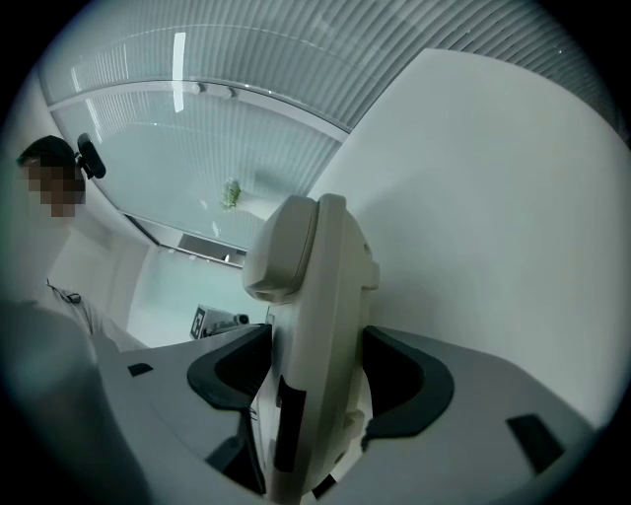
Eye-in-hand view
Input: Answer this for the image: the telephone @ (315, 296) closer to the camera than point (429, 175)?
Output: Yes
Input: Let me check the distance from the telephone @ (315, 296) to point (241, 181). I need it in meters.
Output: About 0.637 meters apart.
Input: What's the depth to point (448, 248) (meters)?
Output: Looks like 0.086 meters.
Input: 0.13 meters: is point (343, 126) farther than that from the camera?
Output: Yes
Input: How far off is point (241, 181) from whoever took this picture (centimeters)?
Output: Point (241, 181) sits about 53.4 centimeters away.
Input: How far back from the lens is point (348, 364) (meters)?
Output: It's roughly 0.063 meters from the lens.
